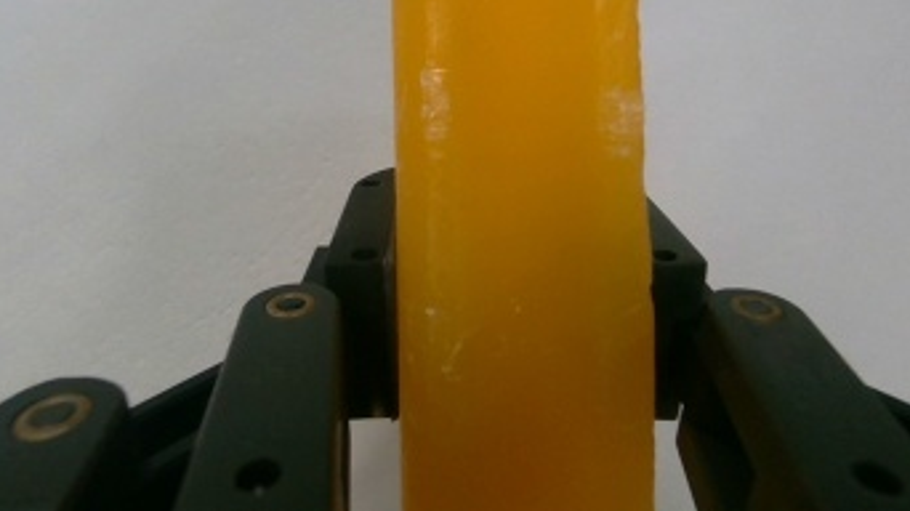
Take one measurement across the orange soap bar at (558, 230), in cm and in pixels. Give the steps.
Physical span ≈ 3.4 cm
Edge pixels: (397, 232), (647, 230)
Apparent span = √((647 − 397)² + (232 − 230)²) = 250 px
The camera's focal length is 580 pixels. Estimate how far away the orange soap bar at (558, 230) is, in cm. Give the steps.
Depth = focal length × physical span ÷ apparent span = 580 × 3.4 ÷ 250 = 7.9 cm
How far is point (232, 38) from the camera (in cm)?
16.5
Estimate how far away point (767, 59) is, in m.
0.169
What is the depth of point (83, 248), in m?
0.155
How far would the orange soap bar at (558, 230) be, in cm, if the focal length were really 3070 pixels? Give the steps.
Depth = focal length × physical span ÷ apparent span = 3070 × 3.4 ÷ 250 = 41.8 cm
